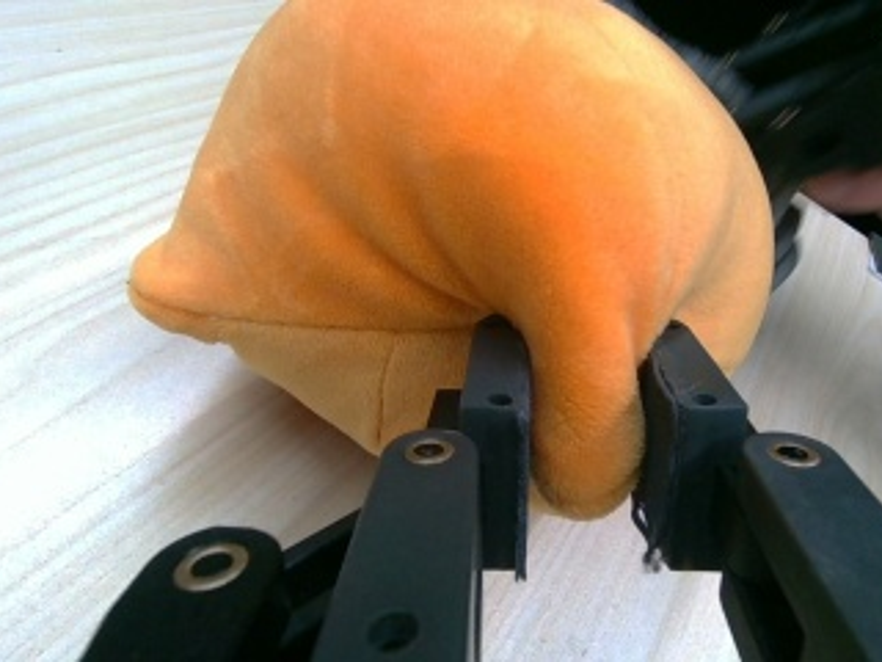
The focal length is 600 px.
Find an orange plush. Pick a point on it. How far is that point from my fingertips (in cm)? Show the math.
Where the fingertips would meet: at (577, 370), depth ≈ 11.4 cm
Orange plush: at (494, 180), depth ≈ 7.7 cm
Ahead = object depth - fingertip depth = 7.7 - 11.4 = -3.7 cm
Right of the fingertips ≈ -1.4 cm
Down from the fingertips ≈ -2.7 cm
Total distance = √(ahead² + right² + down²) = √((-3.7)² + (-1.4)² + (-2.7)²) = 4.8 cm
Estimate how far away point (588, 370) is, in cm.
8.2
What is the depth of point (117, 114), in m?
0.20
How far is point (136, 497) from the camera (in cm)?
13.1
